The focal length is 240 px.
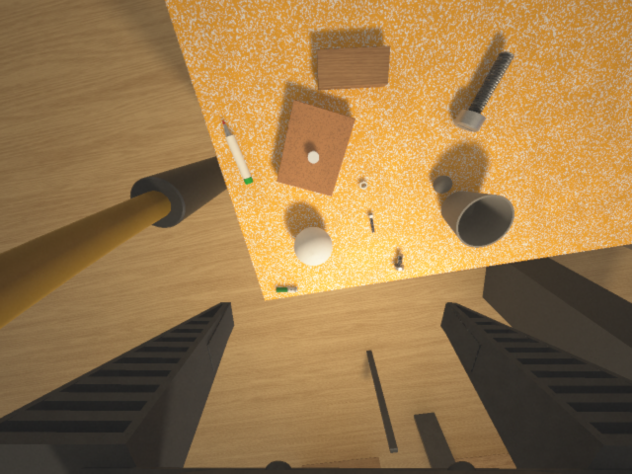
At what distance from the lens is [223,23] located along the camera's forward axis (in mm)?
327

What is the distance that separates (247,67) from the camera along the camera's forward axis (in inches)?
13.70

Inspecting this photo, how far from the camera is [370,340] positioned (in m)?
1.771

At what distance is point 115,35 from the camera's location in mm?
1027

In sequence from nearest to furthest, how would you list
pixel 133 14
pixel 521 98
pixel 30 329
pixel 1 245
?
pixel 521 98 < pixel 133 14 < pixel 1 245 < pixel 30 329

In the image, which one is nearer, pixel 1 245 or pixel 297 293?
pixel 297 293

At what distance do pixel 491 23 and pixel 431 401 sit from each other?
100.24 inches

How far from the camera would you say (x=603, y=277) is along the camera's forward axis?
1571 mm

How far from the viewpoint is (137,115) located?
115.1 centimetres

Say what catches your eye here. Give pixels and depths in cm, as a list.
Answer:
- cap [313,157]: 35.9 cm
- box [317,138]: 36.2 cm
- ball [313,246]: 39.5 cm
- block [353,67]: 32.8 cm
- marker [237,155]: 38.4 cm
- cup [478,217]: 42.5 cm

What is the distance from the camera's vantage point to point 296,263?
0.482 metres

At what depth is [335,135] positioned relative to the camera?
14.21 inches

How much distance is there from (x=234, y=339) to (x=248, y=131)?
5.605ft

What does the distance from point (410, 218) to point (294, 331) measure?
1497mm

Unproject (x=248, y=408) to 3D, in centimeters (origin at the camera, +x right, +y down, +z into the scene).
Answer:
(-58.1, 147.1, 208.2)

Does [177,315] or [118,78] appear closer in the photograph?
[118,78]

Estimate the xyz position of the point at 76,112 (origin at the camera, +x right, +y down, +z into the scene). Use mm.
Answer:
(-1129, -589, 1143)

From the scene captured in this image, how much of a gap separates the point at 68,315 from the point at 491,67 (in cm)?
244.5
